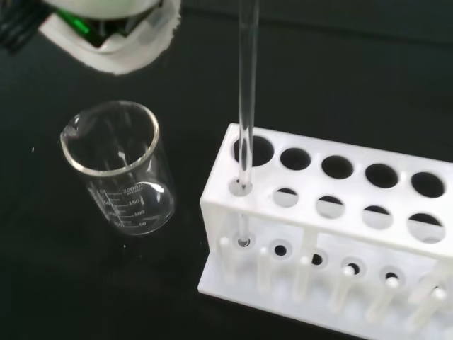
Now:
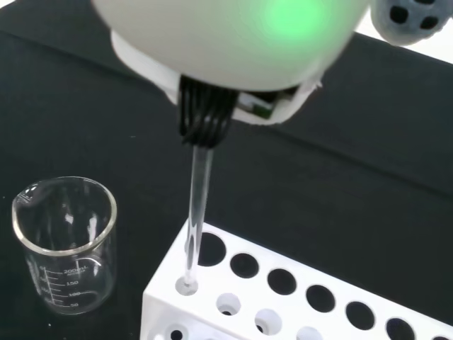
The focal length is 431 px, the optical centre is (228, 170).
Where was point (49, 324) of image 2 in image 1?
[124, 246]
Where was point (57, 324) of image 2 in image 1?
[131, 244]
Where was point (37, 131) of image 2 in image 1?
[74, 73]
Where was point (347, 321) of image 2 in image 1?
[414, 192]
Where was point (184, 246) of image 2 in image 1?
[232, 149]
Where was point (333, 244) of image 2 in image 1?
[391, 128]
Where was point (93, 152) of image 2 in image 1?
[130, 83]
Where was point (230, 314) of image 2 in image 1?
[289, 206]
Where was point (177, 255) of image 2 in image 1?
[226, 159]
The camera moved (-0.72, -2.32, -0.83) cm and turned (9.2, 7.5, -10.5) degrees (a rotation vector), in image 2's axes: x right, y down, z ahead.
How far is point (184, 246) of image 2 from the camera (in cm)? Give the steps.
Match in image 1: (232, 149)
Lens distortion: small
Corrected for the turn = (232, 149) rotated by (-9.2, -7.5, 10.5) degrees = (173, 214)
Disparity in y = 214 - 246 = -32 px
Pixels from centre = 214 - 170 = 44 px
Depth = (focal length · move down - pixels from centre · move ahead) / disparity = (431 · (-2.32) - 44 · (-0.83)) / (-32) = (-999.92 - (-36.52)) / (-32) = -963.4 / (-32) = 30.1 cm
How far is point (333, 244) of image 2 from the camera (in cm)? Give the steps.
Match in image 1: (391, 128)
Lens distortion: small
Corrected for the turn = (391, 128) rotated by (-9.2, -7.5, 10.5) degrees = (328, 222)
Disparity in y = 222 - 244 = -22 px
Pixels from centre = 222 - 170 = 52 px
Depth = (focal length · move down - pixels from centre · move ahead) / disparity = (431 · (-2.32) - 52 · (-0.83)) / (-22) = (-999.92 - (-43.16)) / (-22) = -956.76 / (-22) = 43.5 cm
